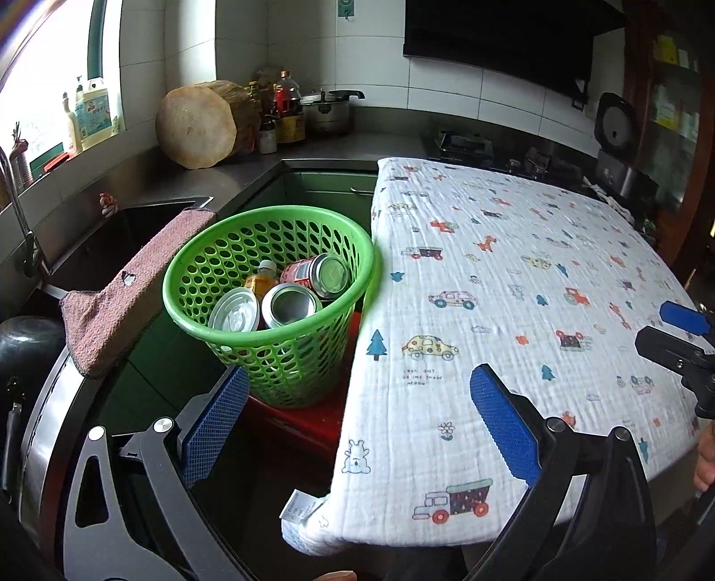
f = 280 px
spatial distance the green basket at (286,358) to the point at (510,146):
1312 mm
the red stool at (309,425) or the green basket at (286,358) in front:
the green basket
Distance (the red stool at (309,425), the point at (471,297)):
316 mm
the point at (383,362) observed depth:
225 mm
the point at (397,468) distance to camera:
158 mm
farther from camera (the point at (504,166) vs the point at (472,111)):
the point at (472,111)
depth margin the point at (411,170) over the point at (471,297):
321 mm
